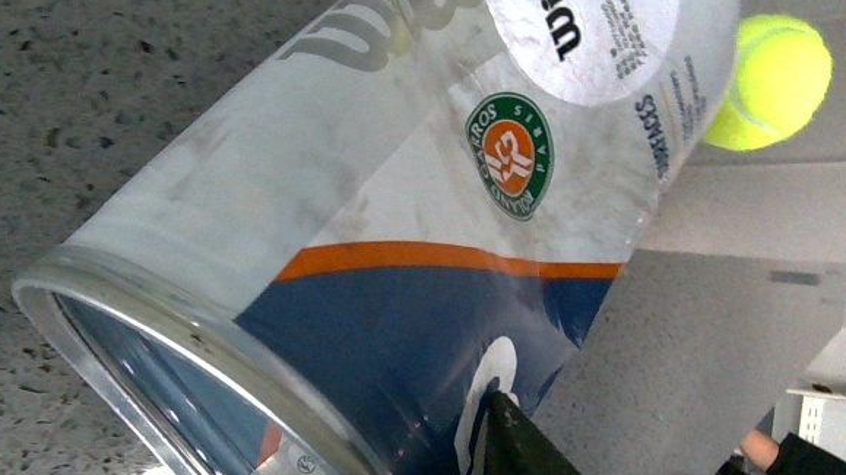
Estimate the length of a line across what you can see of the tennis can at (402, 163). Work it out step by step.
Physical span: about 8.9 cm
Endpoints: (290, 39), (573, 351)
Span in pixels = sqrt((573 - 290)^2 + (351 - 39)^2) = 421 px
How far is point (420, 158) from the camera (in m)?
0.10
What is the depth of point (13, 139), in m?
0.11
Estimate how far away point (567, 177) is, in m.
0.12
